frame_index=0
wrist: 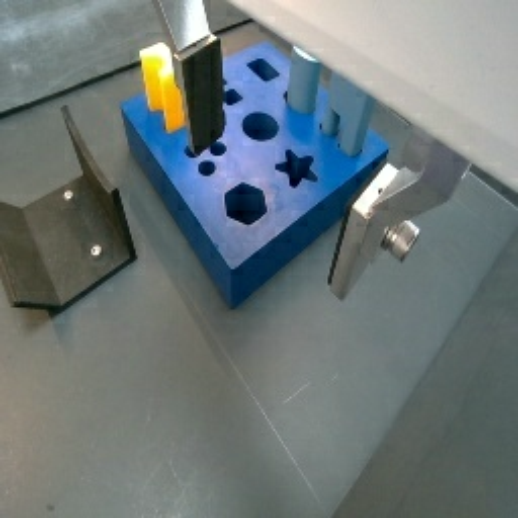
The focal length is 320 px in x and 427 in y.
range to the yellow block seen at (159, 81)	35 cm
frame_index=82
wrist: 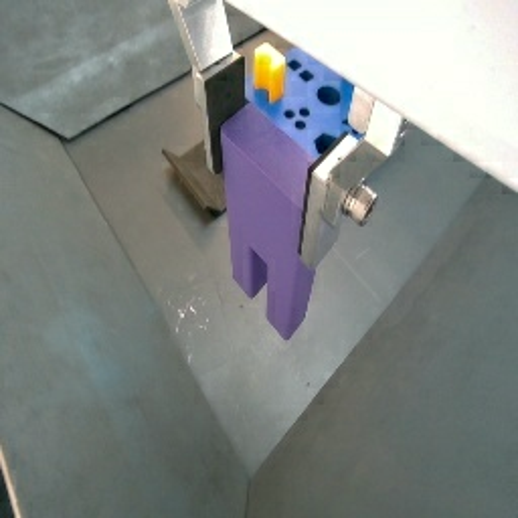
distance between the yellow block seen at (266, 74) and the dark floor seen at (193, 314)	33 cm
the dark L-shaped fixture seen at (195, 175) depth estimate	53 cm
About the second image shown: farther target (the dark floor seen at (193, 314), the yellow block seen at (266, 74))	the yellow block
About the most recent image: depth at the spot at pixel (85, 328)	34 cm
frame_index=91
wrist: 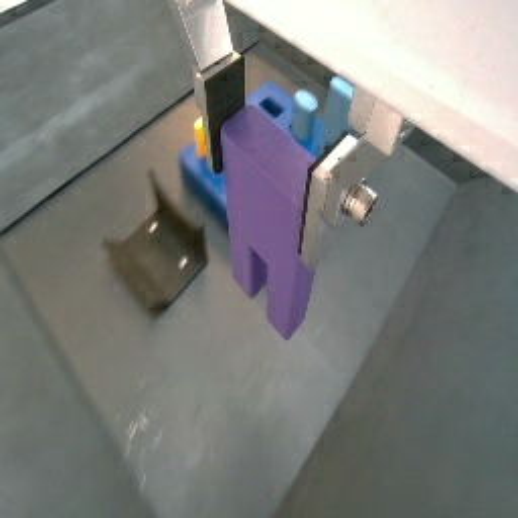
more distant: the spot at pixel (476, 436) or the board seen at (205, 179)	the board seen at (205, 179)
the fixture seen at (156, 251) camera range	50 cm
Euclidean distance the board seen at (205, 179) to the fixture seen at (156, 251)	12 cm
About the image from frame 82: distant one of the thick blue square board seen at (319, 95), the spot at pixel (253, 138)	the thick blue square board seen at (319, 95)
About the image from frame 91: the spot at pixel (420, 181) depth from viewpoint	59 cm
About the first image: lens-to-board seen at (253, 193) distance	33 cm
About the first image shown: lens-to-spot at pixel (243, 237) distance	29 cm
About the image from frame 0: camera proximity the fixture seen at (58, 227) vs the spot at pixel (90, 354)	the spot at pixel (90, 354)
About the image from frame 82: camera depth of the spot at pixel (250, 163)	13 cm
